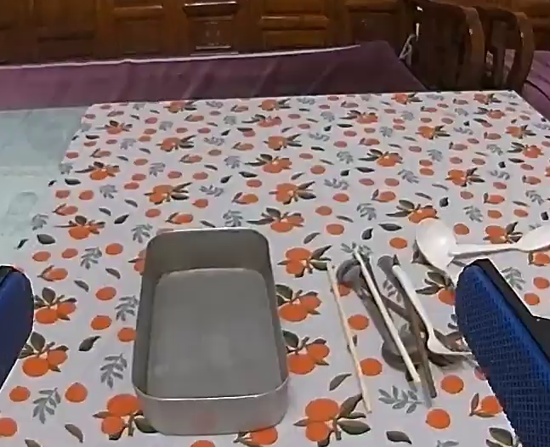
Q1. What depth would a depth sensor at the camera report for the metal tray located at <210, 328>? Round it.
A1. 0.50 meters

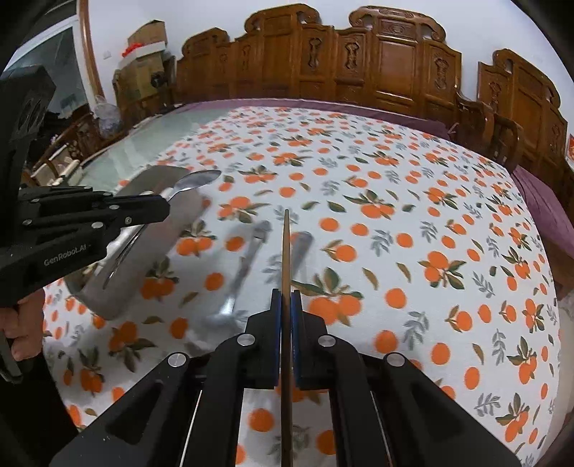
Q2. What depth would a depth sensor at the camera report for the spot at <434, 181>? Round it.
A2. 0.29 meters

